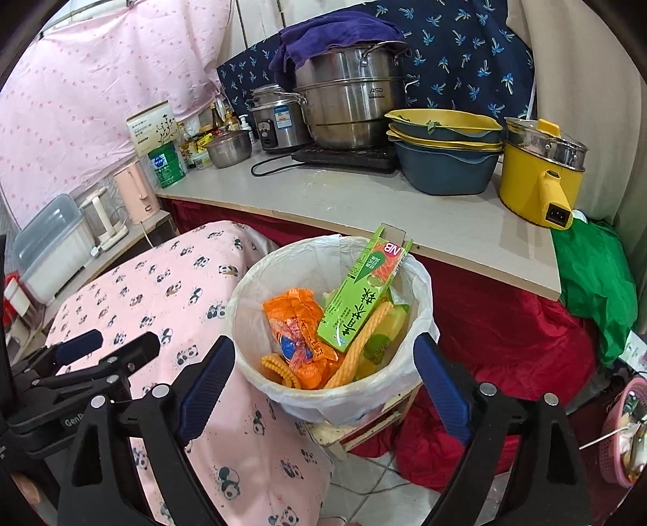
**Question:** How long is it, the green drink carton at (371, 274)?
**Answer:** Roughly 17.1 centimetres.

**Question:** ok so the pink panda cloth at (257, 461) and the steel pot at (230, 148), which one is further away from the camera in this shot
**Answer:** The steel pot.

**Question:** Next, the distance between the pink panda cloth at (257, 461) and the steel pot at (230, 148).
**Answer:** Roughly 92.9 centimetres.

**Question:** What's the depth to the green drink carton at (371, 274)?
**Answer:** Roughly 30.4 centimetres.

